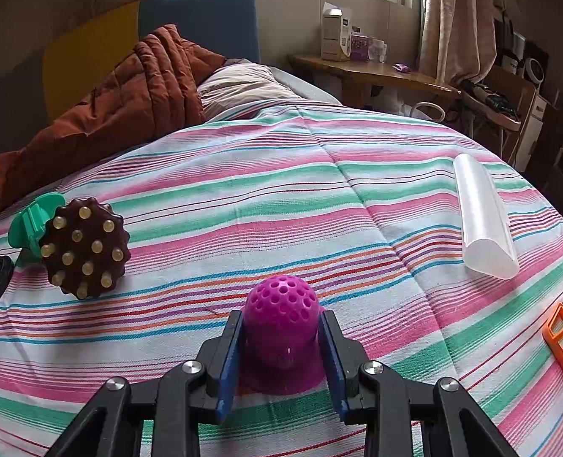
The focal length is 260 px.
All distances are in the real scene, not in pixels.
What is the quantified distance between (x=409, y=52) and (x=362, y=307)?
1.525 metres

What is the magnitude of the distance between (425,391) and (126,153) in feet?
1.108

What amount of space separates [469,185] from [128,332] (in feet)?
0.941

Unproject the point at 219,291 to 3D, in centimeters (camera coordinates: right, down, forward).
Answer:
(-3.5, 3.5, 14.2)

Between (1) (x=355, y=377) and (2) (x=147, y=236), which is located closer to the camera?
(1) (x=355, y=377)

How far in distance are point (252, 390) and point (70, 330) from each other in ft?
0.405

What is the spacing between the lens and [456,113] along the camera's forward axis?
3.665 ft

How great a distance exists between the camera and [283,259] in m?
0.159

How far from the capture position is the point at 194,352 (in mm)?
114

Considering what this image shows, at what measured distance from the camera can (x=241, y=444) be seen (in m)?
0.081

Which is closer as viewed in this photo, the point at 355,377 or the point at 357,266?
the point at 355,377

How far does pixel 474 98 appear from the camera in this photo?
38.35 inches

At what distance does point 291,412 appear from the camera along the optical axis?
92 millimetres

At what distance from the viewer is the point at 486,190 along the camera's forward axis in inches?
7.16

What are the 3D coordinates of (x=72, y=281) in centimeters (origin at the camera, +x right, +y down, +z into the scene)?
(-12.2, 2.8, 11.3)

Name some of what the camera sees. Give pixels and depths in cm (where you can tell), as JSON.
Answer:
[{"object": "striped bedspread", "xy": [283, 191], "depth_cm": 20.8}, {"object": "purple perforated dome", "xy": [281, 326], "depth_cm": 9.1}, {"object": "clear plastic tube", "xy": [483, 217]}, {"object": "brown brush", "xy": [84, 248], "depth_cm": 11.8}]

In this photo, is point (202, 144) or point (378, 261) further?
point (202, 144)

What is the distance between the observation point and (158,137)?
0.309 meters
